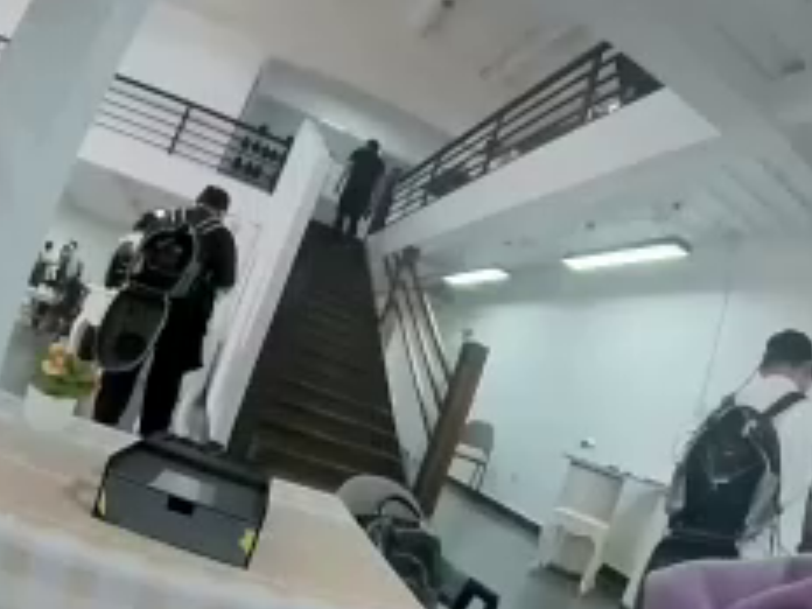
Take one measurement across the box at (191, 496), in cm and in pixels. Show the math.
Real size ~ 20.2 cm
Edges: (107, 467), (265, 523)
Apparent size = sqrt((265 - 107)**2 + (523 - 467)**2) = 168 px
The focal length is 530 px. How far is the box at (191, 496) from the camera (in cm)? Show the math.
Distance from the camera = focal length * real size / apparent size = 530 * 20.2 / 168 = 63.7 cm
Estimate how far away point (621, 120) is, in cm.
280.3
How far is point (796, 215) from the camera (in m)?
2.630
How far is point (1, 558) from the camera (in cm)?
46.6
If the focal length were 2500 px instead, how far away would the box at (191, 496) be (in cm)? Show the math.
Distance from the camera = focal length * real size / apparent size = 2500 * 20.2 / 168 = 300.6 cm
